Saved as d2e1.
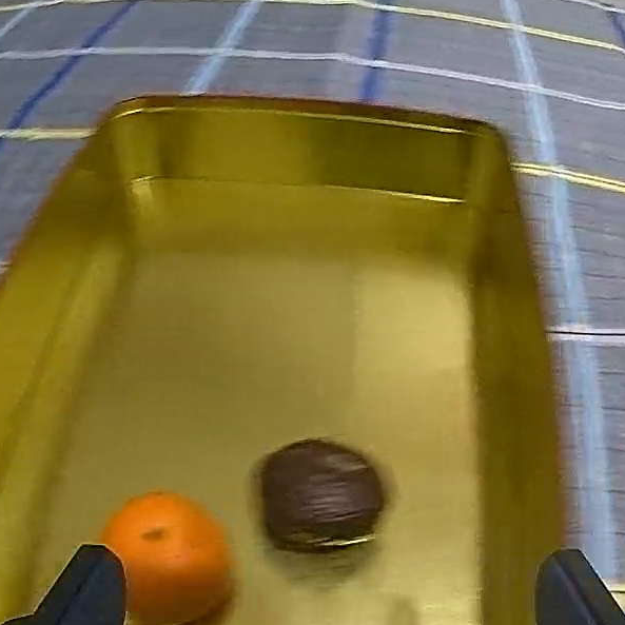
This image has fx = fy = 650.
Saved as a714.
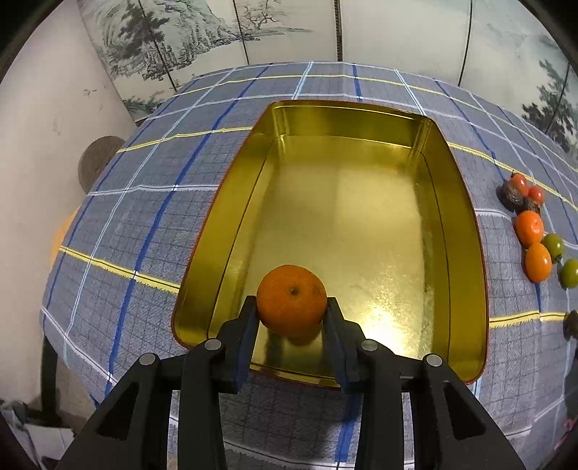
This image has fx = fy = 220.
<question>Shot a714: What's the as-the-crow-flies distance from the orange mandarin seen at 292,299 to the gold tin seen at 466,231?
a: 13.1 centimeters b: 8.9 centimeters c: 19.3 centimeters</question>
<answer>a</answer>
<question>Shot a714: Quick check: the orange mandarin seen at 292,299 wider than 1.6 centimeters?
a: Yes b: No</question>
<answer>a</answer>
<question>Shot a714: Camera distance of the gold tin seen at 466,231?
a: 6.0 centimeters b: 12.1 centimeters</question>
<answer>b</answer>
